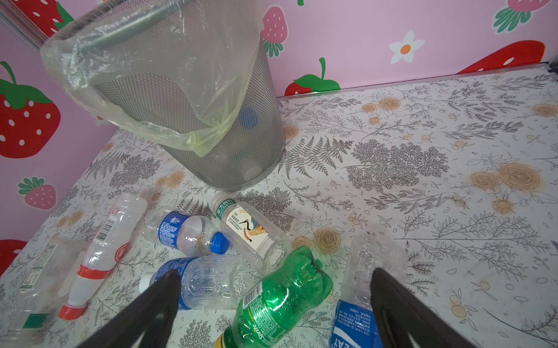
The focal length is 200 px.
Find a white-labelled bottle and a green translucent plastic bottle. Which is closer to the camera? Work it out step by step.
White-labelled bottle: at (258, 239), depth ≈ 25.6 cm
Green translucent plastic bottle: at (293, 290), depth ≈ 21.8 cm
Compare the depths: 21.8 < 25.6
Closer to the camera: green translucent plastic bottle
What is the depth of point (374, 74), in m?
0.467
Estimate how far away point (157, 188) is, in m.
0.466
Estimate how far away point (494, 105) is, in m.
0.346
